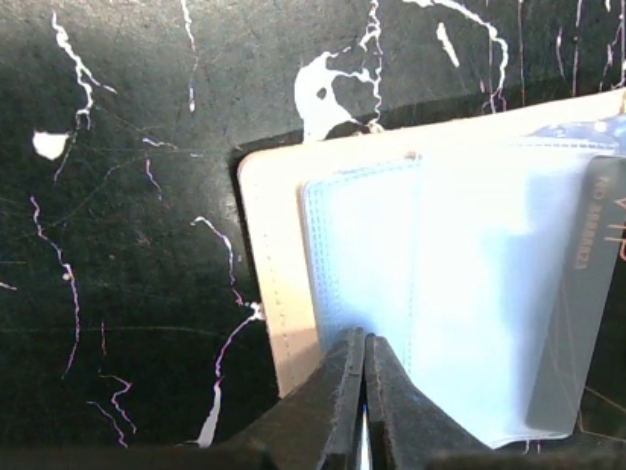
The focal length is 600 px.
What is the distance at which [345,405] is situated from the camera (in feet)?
0.315

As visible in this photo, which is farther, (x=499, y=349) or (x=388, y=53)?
(x=499, y=349)

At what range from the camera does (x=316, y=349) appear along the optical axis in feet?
0.483

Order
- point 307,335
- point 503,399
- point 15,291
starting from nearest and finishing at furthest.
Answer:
point 15,291, point 307,335, point 503,399

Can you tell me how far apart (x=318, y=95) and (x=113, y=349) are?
0.072 meters

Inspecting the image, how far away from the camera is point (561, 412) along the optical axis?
16.6 centimetres

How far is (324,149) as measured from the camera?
136mm

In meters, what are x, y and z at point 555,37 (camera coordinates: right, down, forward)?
(0.064, -0.052, 0.155)

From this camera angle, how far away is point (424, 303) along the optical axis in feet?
0.497

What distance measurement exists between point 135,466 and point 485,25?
0.141 m

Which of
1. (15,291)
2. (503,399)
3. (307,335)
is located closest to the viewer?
(15,291)

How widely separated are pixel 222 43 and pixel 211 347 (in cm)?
6.7

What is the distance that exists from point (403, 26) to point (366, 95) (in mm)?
18

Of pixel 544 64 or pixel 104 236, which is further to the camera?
pixel 544 64

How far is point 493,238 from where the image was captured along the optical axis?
0.151 metres

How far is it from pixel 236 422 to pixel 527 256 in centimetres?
8.7

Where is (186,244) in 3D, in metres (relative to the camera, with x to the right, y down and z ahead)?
(-0.028, 0.002, 0.134)

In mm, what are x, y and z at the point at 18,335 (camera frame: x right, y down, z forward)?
(-60, 21, 126)

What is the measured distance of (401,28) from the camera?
139 mm

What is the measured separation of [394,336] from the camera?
0.497 ft

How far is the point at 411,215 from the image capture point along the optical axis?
14.3 cm

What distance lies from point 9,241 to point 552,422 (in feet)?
0.486

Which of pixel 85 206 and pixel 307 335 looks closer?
pixel 85 206
